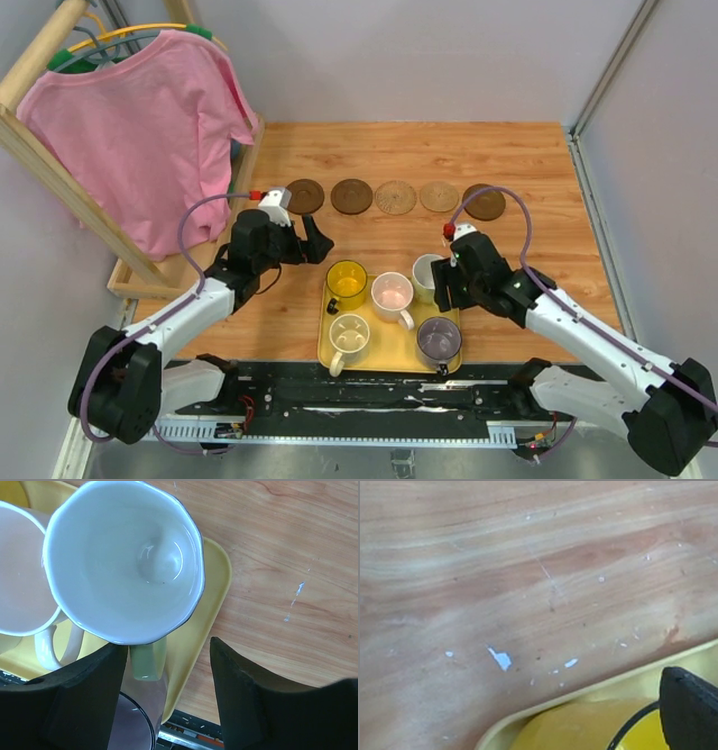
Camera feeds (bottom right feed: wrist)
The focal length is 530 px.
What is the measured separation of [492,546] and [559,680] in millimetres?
79

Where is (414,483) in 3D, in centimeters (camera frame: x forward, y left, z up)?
(26.2, 6.3, 6.7)

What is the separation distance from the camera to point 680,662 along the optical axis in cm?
32.7

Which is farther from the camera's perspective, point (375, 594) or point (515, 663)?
point (515, 663)

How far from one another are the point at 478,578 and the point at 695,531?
0.531 feet

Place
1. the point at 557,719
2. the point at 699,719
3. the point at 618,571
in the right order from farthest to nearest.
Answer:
the point at 618,571 → the point at 557,719 → the point at 699,719

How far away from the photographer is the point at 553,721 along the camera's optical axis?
0.245 meters

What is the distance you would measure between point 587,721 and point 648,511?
0.167 meters

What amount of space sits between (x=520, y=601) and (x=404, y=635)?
2.60 inches

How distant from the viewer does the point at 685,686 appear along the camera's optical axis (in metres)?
0.129

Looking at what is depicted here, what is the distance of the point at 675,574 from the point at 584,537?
7.0 cm

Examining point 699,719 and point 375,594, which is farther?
point 375,594

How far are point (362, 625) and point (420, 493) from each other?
73mm

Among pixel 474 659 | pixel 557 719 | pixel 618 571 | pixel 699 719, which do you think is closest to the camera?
pixel 699 719

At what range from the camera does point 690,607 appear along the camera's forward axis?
1.120 feet

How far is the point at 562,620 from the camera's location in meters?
0.293

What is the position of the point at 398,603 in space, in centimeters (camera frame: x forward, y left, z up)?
(24.9, 6.7, 0.5)

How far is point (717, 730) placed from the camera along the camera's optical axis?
0.360 ft

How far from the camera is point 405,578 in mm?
252

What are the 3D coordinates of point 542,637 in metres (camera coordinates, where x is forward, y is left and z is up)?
(0.285, -0.001, -0.012)

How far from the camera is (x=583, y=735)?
211 millimetres

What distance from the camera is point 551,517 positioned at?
30.0cm
